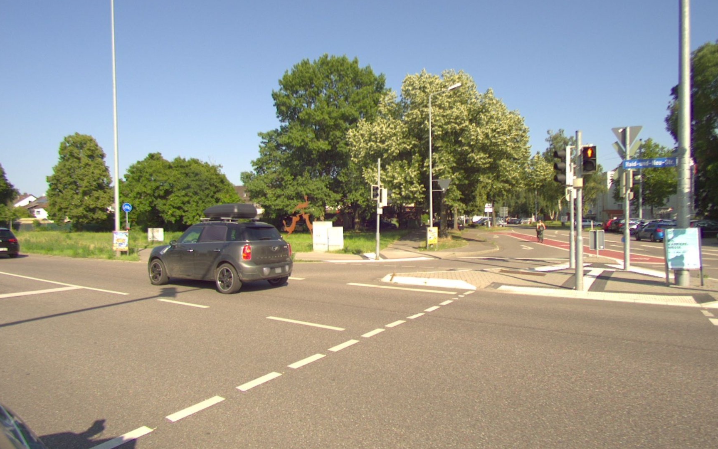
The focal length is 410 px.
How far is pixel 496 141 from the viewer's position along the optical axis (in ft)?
81.1

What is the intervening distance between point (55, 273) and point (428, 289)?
11416 millimetres

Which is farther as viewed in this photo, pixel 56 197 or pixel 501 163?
pixel 56 197

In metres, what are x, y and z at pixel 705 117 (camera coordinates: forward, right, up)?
(45.61, 37.00, 11.14)

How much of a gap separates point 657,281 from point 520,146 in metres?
18.3

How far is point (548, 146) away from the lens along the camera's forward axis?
2857 inches

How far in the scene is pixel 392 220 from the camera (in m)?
61.8

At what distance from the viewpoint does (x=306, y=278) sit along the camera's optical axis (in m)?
8.58

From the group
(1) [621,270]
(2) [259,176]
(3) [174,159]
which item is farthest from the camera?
(3) [174,159]

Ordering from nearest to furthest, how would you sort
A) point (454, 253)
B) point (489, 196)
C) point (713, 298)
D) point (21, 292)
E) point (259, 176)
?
1. point (713, 298)
2. point (21, 292)
3. point (454, 253)
4. point (259, 176)
5. point (489, 196)

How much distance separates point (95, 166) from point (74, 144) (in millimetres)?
4249

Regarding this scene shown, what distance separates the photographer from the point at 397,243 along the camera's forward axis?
28805 mm

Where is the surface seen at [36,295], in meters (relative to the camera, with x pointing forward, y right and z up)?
(8.57, -6.84, -1.47)

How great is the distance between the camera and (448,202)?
30653 millimetres

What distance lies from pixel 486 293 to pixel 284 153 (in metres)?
43.5

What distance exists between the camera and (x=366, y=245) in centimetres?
2511

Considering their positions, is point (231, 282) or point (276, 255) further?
point (231, 282)

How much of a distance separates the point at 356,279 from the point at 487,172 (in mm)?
17898

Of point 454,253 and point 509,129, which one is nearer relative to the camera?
point 454,253

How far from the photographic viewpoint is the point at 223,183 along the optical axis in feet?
188

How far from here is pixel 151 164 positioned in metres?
52.7

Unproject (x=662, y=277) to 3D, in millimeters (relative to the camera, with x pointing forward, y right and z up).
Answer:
(11625, 8271, -1385)

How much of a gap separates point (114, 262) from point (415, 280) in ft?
43.6
